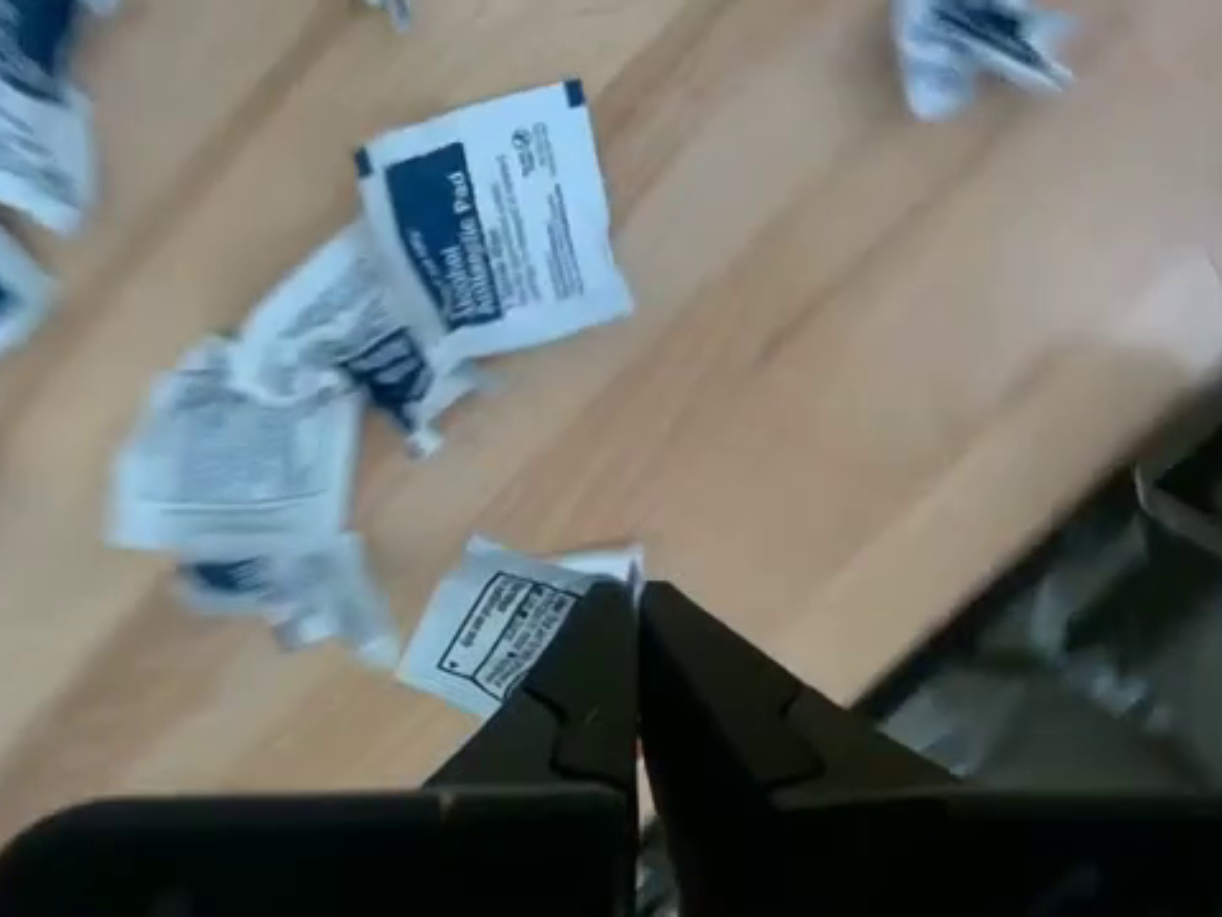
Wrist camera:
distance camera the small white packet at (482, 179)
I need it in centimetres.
15.8

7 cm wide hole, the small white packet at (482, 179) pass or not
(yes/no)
yes

